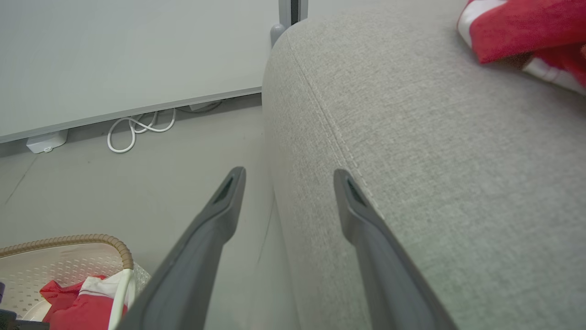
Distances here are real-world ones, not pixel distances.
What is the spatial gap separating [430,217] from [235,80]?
0.632 m

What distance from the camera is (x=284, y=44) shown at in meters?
0.271

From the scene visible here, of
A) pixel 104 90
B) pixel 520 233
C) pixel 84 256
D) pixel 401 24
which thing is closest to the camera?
pixel 520 233

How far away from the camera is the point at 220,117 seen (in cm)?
70.3

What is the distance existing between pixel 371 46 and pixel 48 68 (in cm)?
69.5

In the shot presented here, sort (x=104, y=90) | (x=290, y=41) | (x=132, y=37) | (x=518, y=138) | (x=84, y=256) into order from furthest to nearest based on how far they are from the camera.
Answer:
(x=104, y=90) > (x=132, y=37) > (x=84, y=256) > (x=290, y=41) > (x=518, y=138)

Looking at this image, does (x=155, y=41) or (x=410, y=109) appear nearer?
(x=410, y=109)

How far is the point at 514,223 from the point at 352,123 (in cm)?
9.4

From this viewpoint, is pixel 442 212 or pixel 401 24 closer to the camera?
pixel 442 212

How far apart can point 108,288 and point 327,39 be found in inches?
17.02

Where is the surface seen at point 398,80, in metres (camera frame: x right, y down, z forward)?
(0.074, -0.058, 0.156)

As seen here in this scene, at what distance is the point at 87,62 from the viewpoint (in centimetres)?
49.1

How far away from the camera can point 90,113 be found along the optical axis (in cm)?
57.8

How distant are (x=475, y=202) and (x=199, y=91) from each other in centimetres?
66.6

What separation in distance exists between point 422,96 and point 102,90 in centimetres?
70.7

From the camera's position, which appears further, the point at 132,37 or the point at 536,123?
the point at 132,37

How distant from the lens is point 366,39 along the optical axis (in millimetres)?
203

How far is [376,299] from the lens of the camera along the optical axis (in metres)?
0.062

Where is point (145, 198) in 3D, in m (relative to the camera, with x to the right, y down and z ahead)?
(-0.343, 0.083, 0.515)

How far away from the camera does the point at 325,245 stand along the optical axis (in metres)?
0.134

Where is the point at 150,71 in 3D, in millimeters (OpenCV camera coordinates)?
(-354, -228, 547)

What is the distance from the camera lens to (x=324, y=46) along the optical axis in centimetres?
21.7

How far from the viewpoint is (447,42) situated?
0.176 metres
